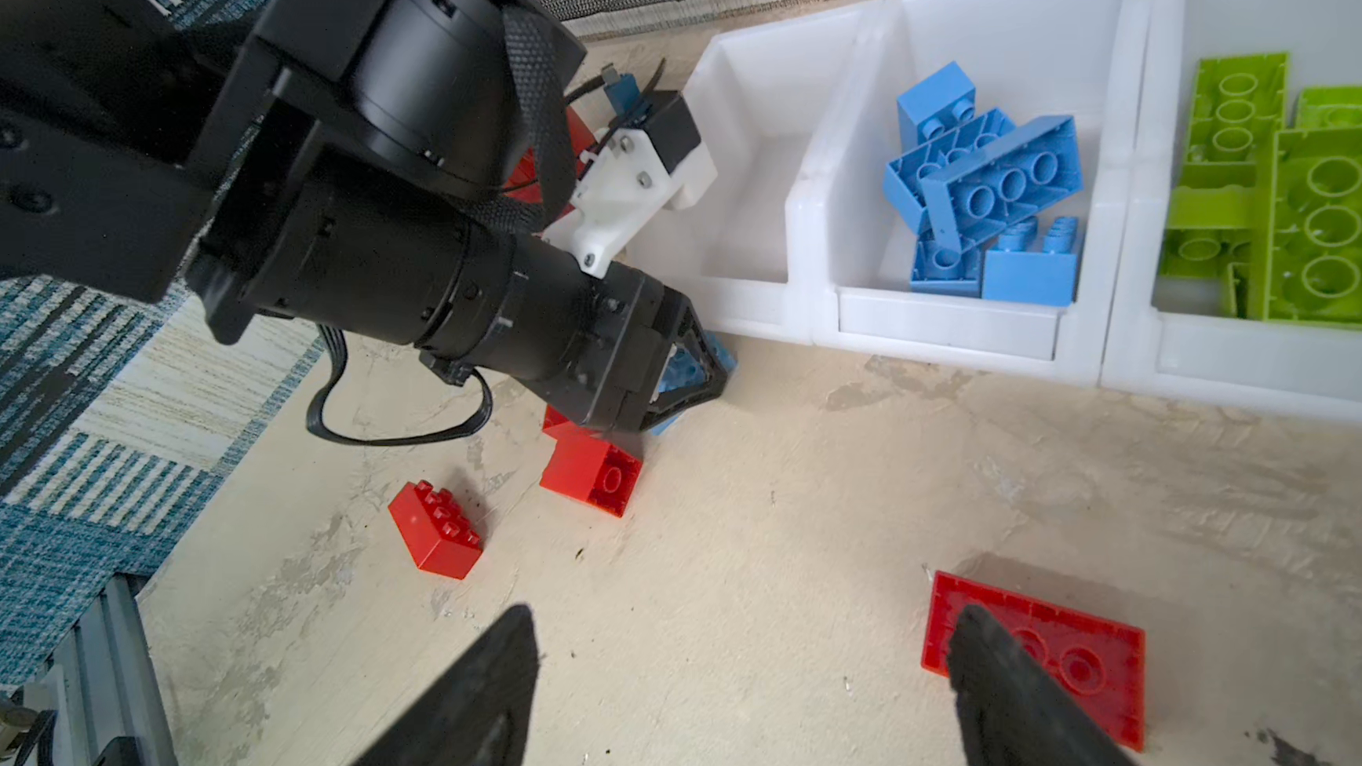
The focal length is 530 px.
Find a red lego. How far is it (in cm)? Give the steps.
Location: (436, 532)
Edges: (405, 486), (464, 576)
Span in the image = √((464 - 405)² + (576 - 486)²) = 108 px
Physical span ≈ 6.9 cm
Distance = focal length × physical span / span in the image = 530 × 6.9 / 108 = 33.9 cm
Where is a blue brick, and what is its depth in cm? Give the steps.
Location: (1001, 182)
Edges: (928, 216), (1078, 150)
Span in the image = √((1078 - 928)² + (216 - 150)²) = 164 px
Physical span ≈ 7.1 cm
Distance = focal length × physical span / span in the image = 530 × 7.1 / 164 = 22.9 cm
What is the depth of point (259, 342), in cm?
57.8
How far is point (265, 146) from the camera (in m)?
0.143
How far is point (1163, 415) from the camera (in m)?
0.211
